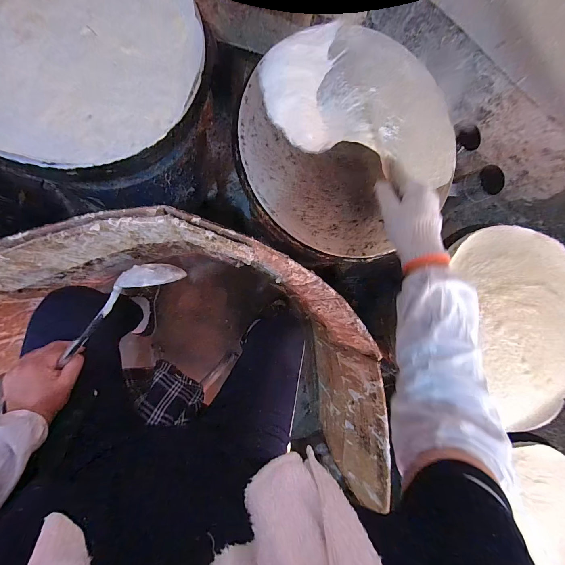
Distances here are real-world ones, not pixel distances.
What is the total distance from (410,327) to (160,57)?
535 millimetres

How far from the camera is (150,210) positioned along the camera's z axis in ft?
1.634

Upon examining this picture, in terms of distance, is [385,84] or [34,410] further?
[385,84]

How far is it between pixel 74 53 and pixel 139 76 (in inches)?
3.60

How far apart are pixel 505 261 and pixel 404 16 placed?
807 millimetres

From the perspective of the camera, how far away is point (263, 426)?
1.724 ft

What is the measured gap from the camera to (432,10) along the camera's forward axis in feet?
2.567

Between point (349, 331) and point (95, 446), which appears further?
point (349, 331)

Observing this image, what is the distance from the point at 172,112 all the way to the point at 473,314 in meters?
0.515

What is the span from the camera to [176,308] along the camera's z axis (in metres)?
1.060

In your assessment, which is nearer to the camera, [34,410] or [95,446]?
[34,410]

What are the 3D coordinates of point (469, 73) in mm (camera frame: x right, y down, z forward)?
(562, -629, 840)

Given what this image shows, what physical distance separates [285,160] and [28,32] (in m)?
0.403

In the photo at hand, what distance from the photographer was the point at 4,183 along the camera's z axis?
57.9cm

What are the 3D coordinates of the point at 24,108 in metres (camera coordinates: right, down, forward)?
(-0.360, -0.242, 0.389)

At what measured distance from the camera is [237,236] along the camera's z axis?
52.5 cm

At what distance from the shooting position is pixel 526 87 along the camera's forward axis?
0.771 metres

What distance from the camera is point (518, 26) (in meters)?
0.694

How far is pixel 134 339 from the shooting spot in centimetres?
102.3

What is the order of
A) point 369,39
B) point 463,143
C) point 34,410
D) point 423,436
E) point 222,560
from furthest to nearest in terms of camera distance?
point 463,143 → point 369,39 → point 34,410 → point 423,436 → point 222,560

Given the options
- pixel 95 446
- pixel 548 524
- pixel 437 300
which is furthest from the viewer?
pixel 548 524

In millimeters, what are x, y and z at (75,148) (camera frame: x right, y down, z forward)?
(-293, -190, 397)

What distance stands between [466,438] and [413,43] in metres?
1.083
